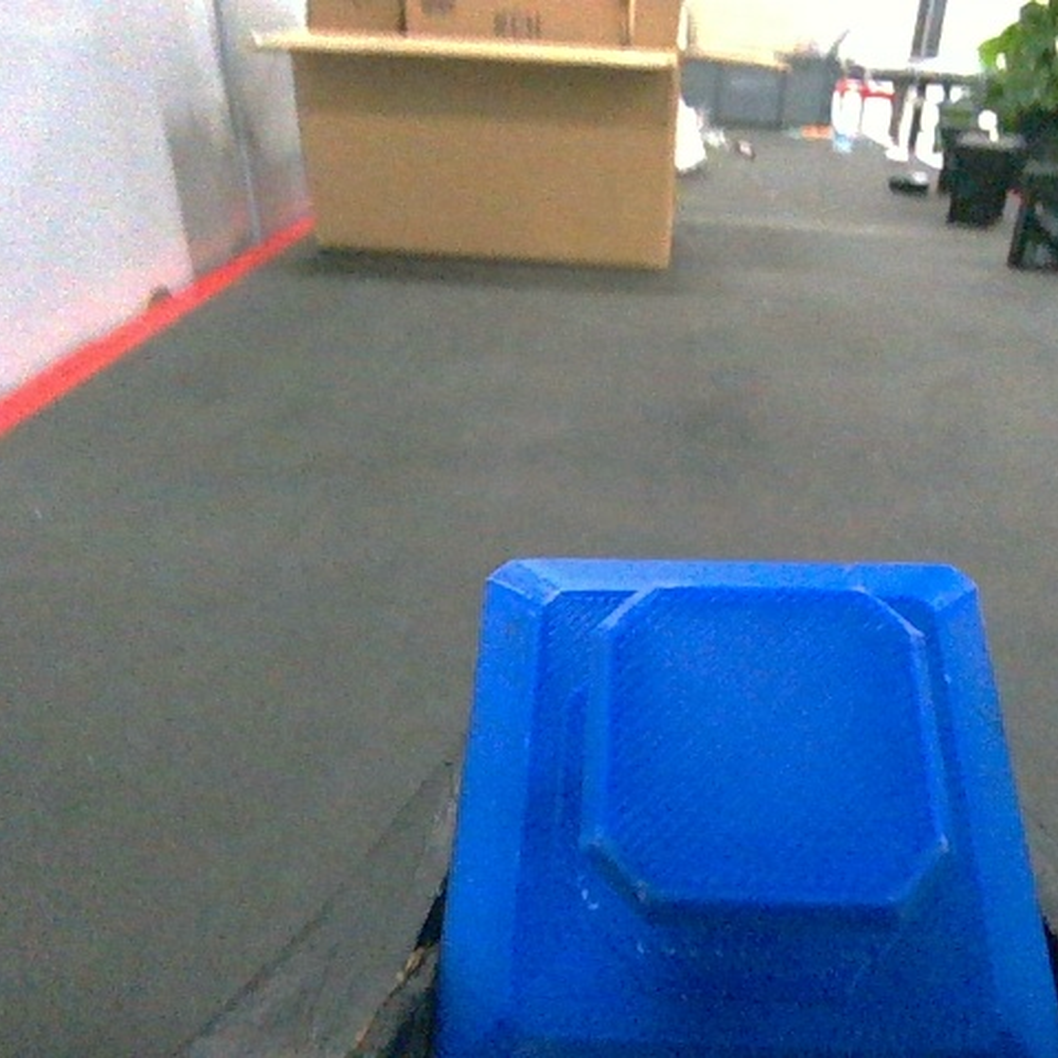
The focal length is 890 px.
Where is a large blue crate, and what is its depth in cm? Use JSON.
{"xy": [741, 832], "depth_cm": 6.5}
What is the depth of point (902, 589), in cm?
7.7
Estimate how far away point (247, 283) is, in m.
1.016
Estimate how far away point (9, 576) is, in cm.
49.5
